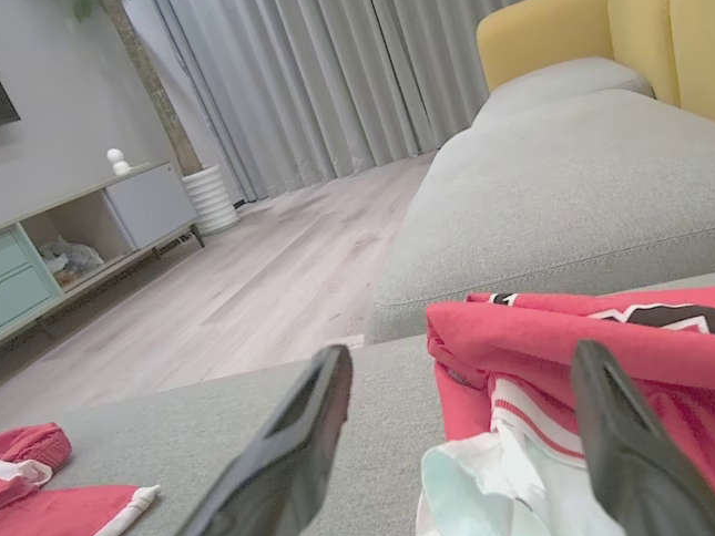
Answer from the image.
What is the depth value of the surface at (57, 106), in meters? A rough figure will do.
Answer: 3.00 m
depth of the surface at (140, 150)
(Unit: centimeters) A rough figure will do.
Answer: 342 cm
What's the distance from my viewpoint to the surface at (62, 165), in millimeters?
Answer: 2942 mm
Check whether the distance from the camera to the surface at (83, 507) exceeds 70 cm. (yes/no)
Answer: no
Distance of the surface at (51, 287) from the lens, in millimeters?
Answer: 2333 mm
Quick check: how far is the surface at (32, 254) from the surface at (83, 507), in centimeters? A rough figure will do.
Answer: 225 cm
